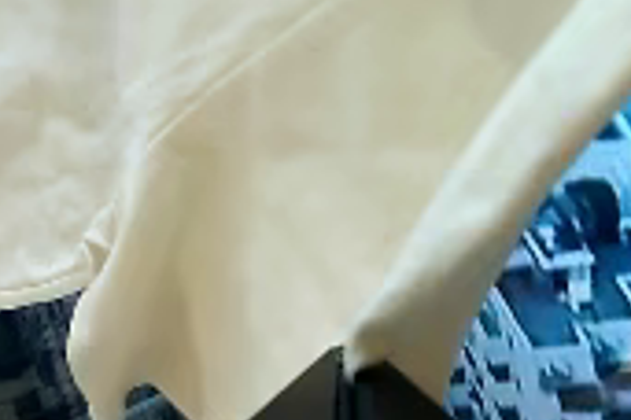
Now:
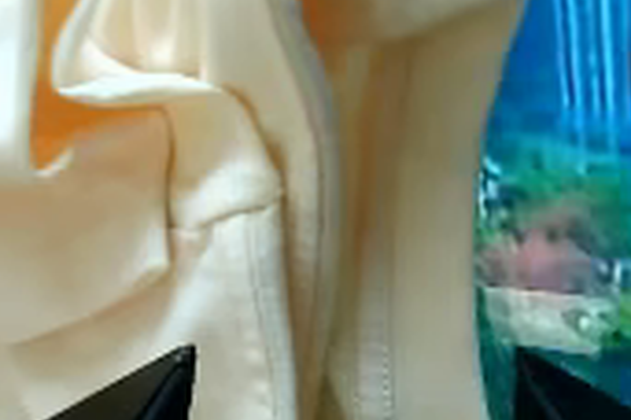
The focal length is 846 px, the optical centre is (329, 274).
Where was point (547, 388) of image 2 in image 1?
on the gripper
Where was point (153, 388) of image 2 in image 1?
on the gripper
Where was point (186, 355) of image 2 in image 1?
on the gripper
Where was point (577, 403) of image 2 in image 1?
on the gripper
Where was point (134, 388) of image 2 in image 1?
on the gripper
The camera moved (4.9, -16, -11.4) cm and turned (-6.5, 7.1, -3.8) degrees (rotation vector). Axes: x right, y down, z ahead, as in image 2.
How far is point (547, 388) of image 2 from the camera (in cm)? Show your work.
Match in image 1: it moves with the camera, so can't triangulate
Estimated depth ≈ 14.5 cm
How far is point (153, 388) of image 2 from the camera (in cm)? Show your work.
Match in image 1: it moves with the camera, so can't triangulate
Estimated depth ≈ 14.2 cm
